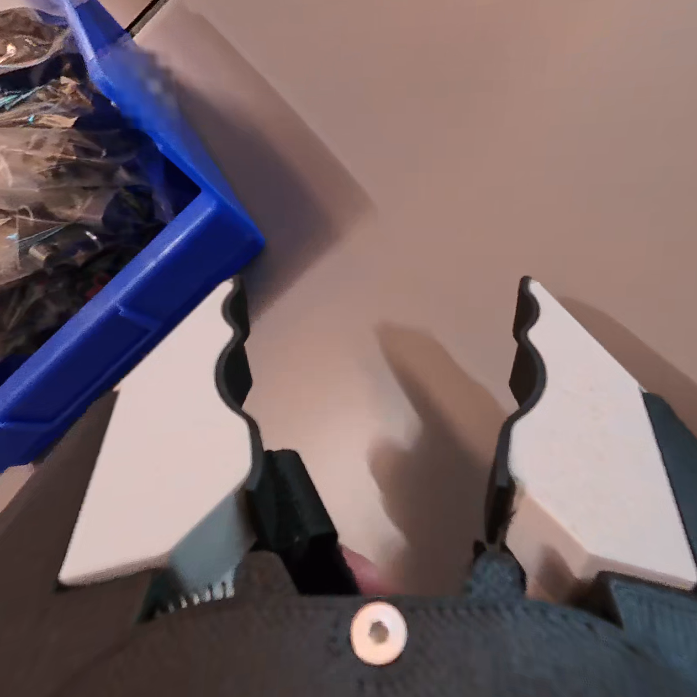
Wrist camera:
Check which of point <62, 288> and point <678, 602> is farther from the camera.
Point <62, 288>
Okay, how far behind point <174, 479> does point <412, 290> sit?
Around 0.112 m
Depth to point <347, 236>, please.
Around 0.210 m
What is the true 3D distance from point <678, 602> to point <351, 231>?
Around 0.183 m
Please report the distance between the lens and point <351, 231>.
Around 0.210 m
